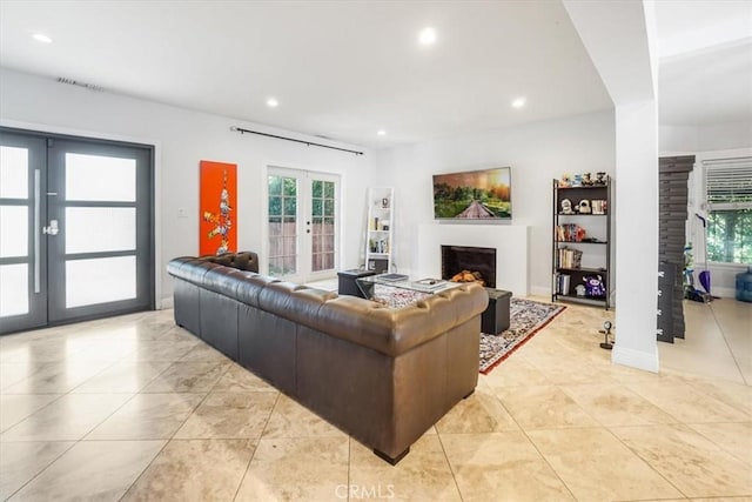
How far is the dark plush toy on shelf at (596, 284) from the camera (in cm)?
470.3
